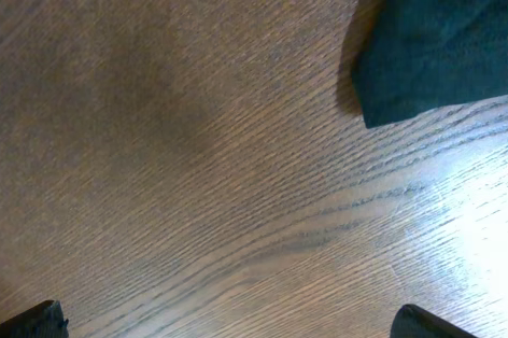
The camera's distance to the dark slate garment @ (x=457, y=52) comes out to 140 mm.
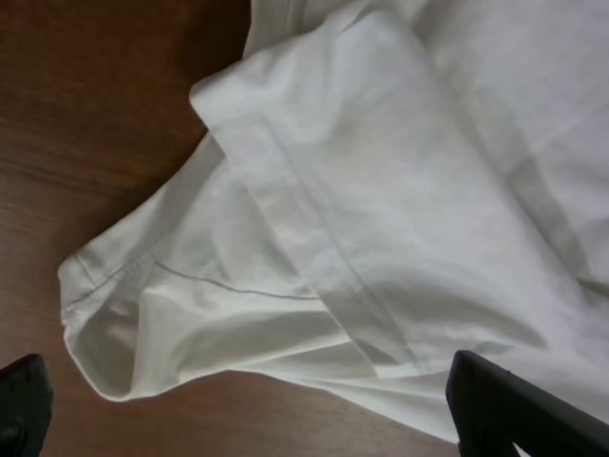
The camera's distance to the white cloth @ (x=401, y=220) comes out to 175 mm.
